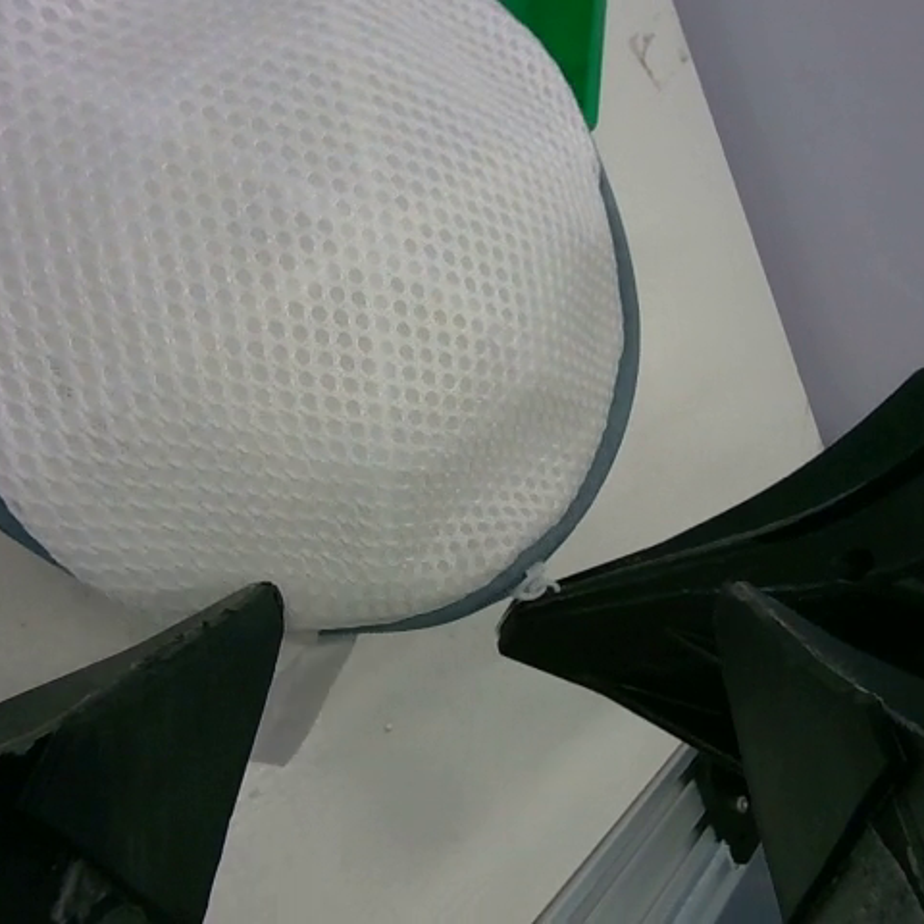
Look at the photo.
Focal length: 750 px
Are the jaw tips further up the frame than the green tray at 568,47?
no
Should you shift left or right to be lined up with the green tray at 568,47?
right
